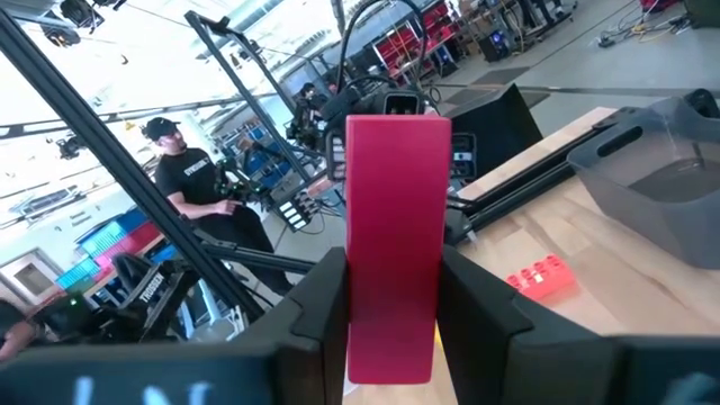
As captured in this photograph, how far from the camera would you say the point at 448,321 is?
87 mm

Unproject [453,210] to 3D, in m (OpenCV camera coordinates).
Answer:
(0.168, 0.020, 0.640)

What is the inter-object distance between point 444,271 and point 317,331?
0.041 metres

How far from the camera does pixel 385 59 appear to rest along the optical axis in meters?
4.918

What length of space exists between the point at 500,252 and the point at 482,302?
48.6cm

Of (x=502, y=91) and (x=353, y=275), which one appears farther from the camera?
(x=502, y=91)

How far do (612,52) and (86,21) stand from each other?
474.4 cm

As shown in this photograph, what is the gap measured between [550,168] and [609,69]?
3.296m

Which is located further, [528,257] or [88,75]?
[88,75]

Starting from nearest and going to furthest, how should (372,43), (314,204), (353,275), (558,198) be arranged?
(353,275) → (558,198) → (314,204) → (372,43)

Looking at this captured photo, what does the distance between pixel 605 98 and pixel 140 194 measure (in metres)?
3.121

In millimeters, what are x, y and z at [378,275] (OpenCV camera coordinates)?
(5, 19, 94)

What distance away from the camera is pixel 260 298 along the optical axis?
0.714m

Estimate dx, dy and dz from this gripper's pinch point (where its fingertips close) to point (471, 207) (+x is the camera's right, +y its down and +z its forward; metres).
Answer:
(0.188, -0.005, 0.529)

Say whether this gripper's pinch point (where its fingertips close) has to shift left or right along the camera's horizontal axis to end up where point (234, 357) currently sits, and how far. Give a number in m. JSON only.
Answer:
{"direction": "left", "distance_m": 0.022}

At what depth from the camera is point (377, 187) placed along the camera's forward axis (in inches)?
3.41

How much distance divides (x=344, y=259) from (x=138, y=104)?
483.4 centimetres

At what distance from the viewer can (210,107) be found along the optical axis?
14.885 feet

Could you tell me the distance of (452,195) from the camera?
705mm

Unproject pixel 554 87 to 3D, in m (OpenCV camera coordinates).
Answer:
(1.920, -1.104, 3.547)

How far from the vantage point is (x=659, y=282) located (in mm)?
336

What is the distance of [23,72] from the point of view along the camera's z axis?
0.541 m

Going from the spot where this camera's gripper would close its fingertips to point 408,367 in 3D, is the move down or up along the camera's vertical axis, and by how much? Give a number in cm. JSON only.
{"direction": "down", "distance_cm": 2.8}

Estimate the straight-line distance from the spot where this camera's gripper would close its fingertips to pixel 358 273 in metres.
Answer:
0.019

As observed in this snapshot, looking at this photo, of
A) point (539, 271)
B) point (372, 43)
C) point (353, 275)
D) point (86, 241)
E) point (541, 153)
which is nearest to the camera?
point (353, 275)

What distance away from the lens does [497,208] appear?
1.947 feet

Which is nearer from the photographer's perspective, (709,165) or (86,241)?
(709,165)
